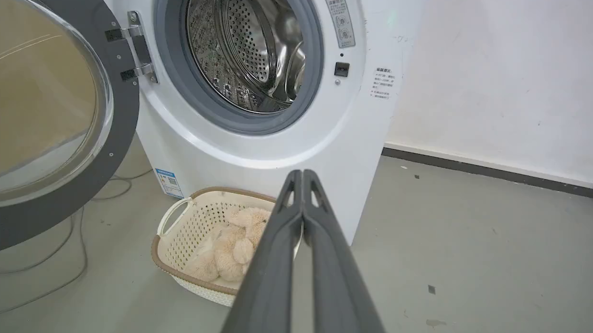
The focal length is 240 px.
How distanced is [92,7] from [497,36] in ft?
3.260

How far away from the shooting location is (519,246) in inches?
27.03

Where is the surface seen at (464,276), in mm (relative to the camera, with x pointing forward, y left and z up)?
(613, -449, -296)

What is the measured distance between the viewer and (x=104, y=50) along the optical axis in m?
0.403

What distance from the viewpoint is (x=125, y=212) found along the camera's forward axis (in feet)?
2.463

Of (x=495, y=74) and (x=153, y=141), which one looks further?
(x=495, y=74)

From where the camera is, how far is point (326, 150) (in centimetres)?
47.0

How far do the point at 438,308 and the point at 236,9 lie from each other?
0.991 metres

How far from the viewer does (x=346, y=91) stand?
404mm

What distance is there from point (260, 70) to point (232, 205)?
18.73 inches

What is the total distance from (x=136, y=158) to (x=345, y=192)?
35.75 inches

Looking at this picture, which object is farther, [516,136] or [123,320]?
[516,136]

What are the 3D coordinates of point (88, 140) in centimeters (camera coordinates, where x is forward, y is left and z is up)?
(39.3, 35.8, 4.4)

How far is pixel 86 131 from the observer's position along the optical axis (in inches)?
15.76

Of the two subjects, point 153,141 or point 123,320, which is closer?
point 123,320

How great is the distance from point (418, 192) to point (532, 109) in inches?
18.26

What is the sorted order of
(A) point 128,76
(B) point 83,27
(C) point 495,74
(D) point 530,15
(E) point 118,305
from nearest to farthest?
(B) point 83,27 < (A) point 128,76 < (E) point 118,305 < (D) point 530,15 < (C) point 495,74

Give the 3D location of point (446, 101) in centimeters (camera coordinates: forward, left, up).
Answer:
(81.7, -53.0, 23.0)

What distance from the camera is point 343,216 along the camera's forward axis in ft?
1.866

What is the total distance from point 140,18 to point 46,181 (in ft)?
1.099

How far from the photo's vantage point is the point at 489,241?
0.702 meters

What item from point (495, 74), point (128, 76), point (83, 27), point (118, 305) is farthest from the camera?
point (495, 74)

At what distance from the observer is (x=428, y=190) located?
871mm
